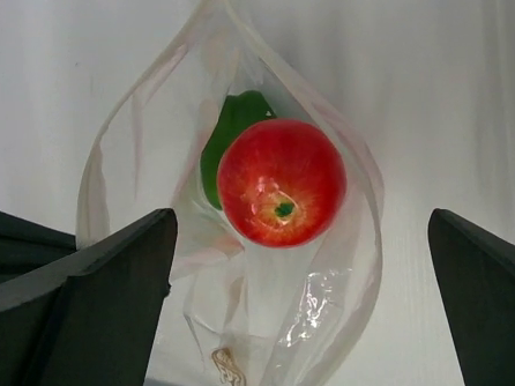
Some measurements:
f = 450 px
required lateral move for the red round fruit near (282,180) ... left
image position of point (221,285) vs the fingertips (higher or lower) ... lower
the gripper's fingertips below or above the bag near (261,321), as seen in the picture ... above
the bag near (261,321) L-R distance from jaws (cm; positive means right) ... -4.0
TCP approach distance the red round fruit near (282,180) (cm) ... 6.3
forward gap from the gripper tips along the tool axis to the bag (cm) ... 7.7
